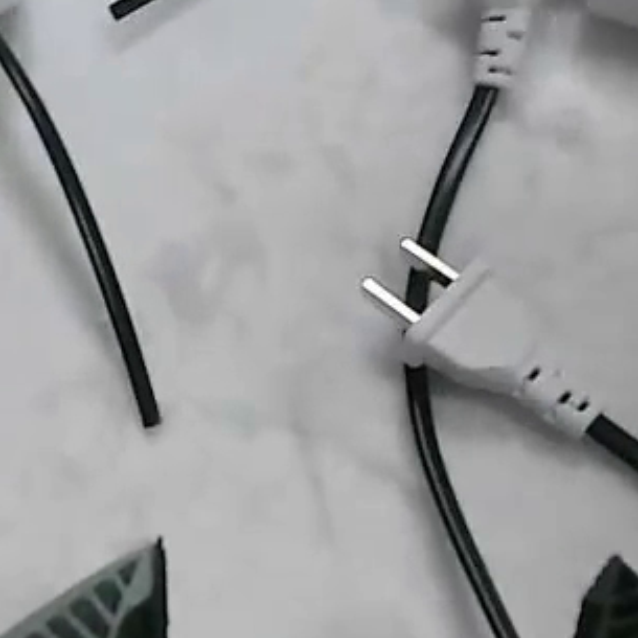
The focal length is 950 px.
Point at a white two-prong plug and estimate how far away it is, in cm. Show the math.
Position in the image: (475, 335)
Edge pixels: (465, 384), (507, 288)
Span in pixels = sqrt((507 - 465)^2 + (384 - 288)^2) = 105 px
Real span: about 1.9 cm
Depth = focal length * real span / span in pixels = 950 * 1.9 / 105 = 17.2 cm
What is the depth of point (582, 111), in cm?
18.5
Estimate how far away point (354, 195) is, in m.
0.198
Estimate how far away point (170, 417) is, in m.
0.204
